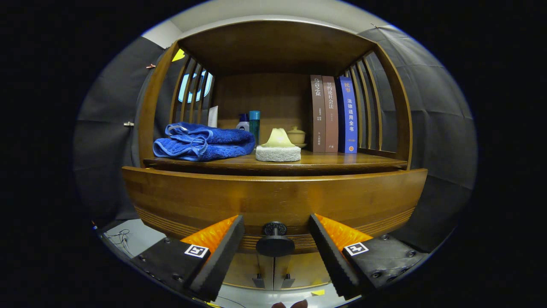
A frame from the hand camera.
Input: How much farther away does the small lidded pot at x=296, y=136 sit than the point at x=396, y=177 in centimeters? Round it. Format: JSON
Output: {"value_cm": 28}
Input: depth of the point at x=285, y=123
[centimeters] Round it. Format: JSON
Output: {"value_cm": 51}
Input: What's the distance from my viewpoint to the point at x=292, y=205 in centimeters? Round it. Format: JSON
Output: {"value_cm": 14}
Input: Tell me the distance between the small lidded pot at x=296, y=136 and the point at x=368, y=220. [centimeters] Round it. Format: JSON
Output: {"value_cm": 34}
